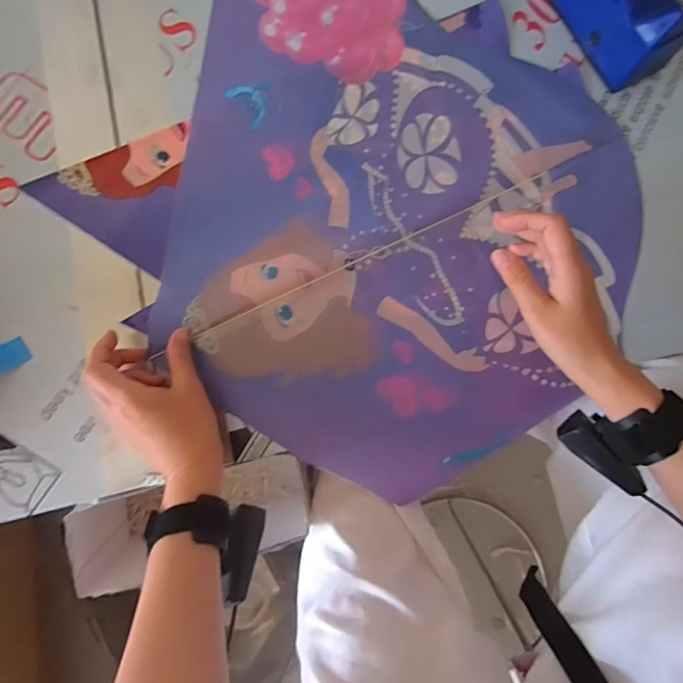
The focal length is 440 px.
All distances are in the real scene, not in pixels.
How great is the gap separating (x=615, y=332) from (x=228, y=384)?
380 millimetres

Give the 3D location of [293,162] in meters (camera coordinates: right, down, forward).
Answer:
(-0.048, -0.186, 0.433)

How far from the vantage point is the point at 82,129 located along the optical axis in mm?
441

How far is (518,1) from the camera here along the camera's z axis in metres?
0.430

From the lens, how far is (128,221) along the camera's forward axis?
436mm

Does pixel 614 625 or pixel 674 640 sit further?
pixel 614 625

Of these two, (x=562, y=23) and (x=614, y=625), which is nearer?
(x=614, y=625)

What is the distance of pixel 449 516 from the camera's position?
0.866 m

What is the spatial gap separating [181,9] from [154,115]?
0.404ft

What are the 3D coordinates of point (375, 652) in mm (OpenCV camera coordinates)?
(32, 253, 399)

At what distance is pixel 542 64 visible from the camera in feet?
1.398

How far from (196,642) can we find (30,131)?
0.476 meters

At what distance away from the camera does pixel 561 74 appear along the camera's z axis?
424 mm

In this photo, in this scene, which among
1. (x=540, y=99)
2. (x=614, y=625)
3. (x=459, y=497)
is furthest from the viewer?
(x=459, y=497)

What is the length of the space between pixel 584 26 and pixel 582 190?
178 mm

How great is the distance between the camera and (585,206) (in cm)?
42.0

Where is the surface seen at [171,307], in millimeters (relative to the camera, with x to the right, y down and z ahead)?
(-158, -36, 429)

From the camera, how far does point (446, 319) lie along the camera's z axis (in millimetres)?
421

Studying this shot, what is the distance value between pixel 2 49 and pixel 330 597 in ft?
2.043

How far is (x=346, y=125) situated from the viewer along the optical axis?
431mm

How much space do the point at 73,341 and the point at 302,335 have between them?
0.212 m

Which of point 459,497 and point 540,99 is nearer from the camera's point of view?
point 540,99

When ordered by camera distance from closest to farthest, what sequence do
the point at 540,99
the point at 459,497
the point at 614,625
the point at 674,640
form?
the point at 674,640, the point at 614,625, the point at 540,99, the point at 459,497
